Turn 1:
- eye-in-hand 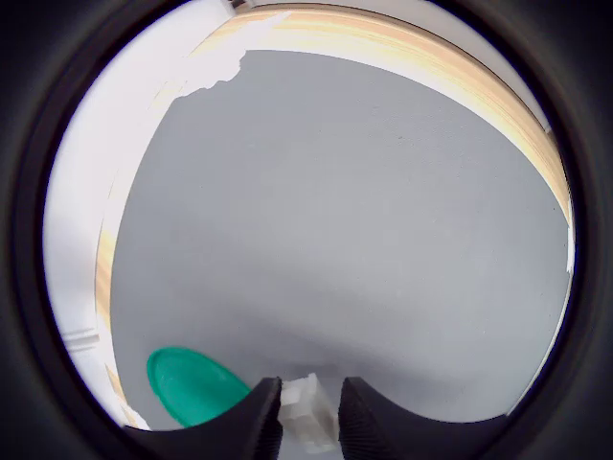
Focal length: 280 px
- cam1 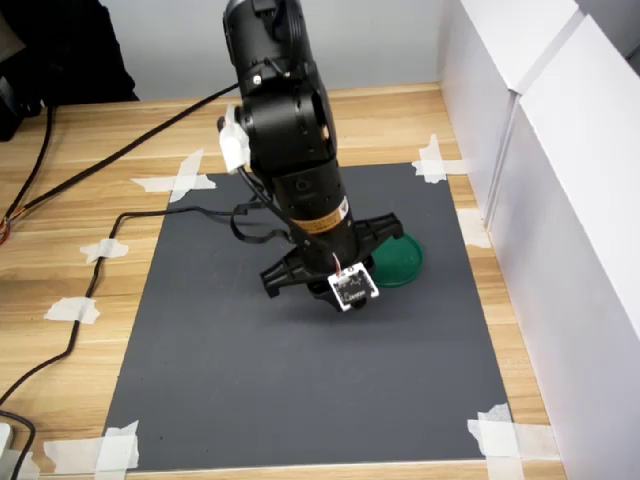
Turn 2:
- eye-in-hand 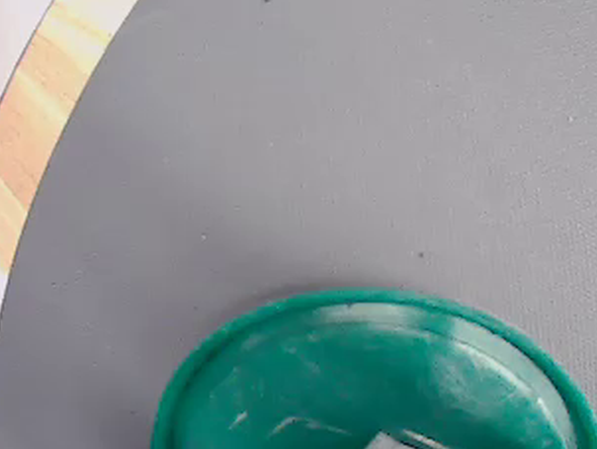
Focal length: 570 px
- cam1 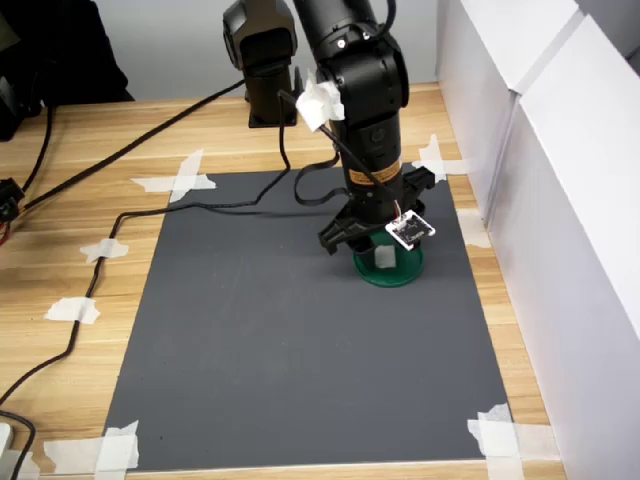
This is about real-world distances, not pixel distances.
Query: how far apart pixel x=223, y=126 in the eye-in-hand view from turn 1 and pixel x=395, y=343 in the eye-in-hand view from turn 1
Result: approximately 13.3 cm
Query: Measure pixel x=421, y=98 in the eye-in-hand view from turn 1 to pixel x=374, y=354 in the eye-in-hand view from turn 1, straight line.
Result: approximately 12.8 cm
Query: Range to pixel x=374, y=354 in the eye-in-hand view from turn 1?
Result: approximately 10.5 cm
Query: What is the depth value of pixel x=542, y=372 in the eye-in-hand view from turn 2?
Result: approximately 8.1 cm
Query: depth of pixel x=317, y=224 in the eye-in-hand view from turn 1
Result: approximately 11.2 cm
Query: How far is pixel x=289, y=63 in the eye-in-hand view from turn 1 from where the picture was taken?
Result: approximately 12.2 cm
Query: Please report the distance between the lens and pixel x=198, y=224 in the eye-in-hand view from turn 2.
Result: approximately 10.1 cm
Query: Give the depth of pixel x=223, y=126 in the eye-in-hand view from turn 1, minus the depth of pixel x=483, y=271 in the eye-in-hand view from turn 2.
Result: 3.5 cm
